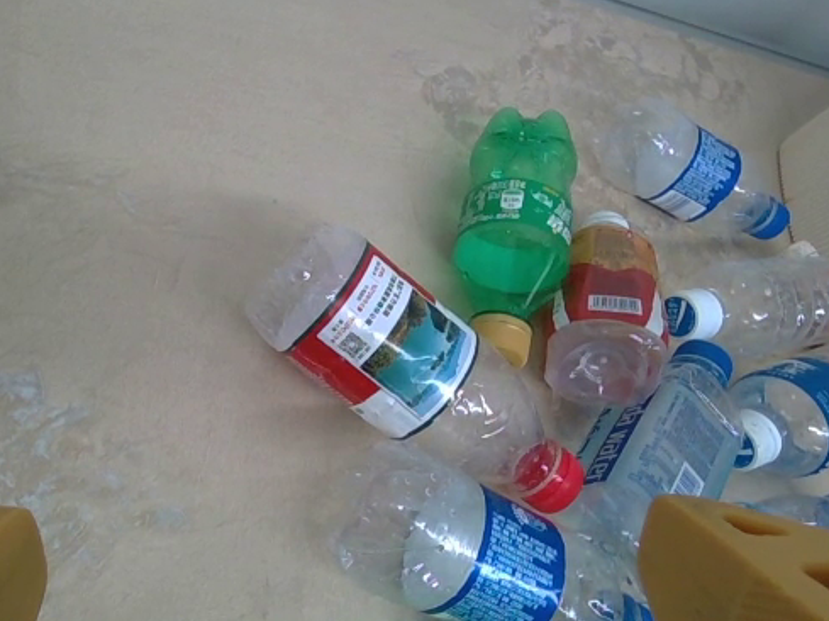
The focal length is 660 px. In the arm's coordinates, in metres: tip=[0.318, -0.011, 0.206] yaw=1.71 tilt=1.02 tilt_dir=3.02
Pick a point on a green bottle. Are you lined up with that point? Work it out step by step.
Green bottle: at (516, 207)
Where the gripper would land if it went straight down: (138, 605)
Offset right in the image ≈ 0.156 m
Offset up in the image ≈ 0.188 m
Image right, in the arm's axes = (cos(yaw), sin(yaw)) = (cos(1.71), sin(1.71)) = (-0.139, 0.990)
Image up, in the arm's axes = (-sin(yaw), cos(yaw)) = (-0.990, -0.139)
Move = offset right · image right + offset up · image up = 0.156 · (-0.139, 0.990) + 0.188 · (-0.990, -0.139) = (-0.208, 0.128) m
Goal = tip + move = (0.318, -0.011) + (-0.208, 0.128) = (0.110, 0.117) m
Distance to move = √((-0.208)² + 0.128²) = 0.244 m
Lined up (within 0.02 m)? 0.244 ≥ 0.02, so no
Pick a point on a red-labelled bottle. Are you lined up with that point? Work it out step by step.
Red-labelled bottle: at (378, 333)
Where the gripper would land if it went straight down: (138, 605)
Offset right in the image ≈ 0.071 m
Offset up in the image ≈ 0.098 m
Image right, in the arm's axes = (cos(yaw), sin(yaw)) = (cos(1.71), sin(1.71)) = (-0.139, 0.990)
Image up, in the arm's axes = (-sin(yaw), cos(yaw)) = (-0.990, -0.139)
Move = offset right · image right + offset up · image up = 0.071 · (-0.139, 0.990) + 0.098 · (-0.990, -0.139) = (-0.107, 0.057) m
Goal = tip + move = (0.318, -0.011) + (-0.107, 0.057) = (0.211, 0.046) m
Distance to move = √((-0.107)² + 0.057²) = 0.121 m
Lined up (within 0.02 m)? 0.121 ≥ 0.02, so no
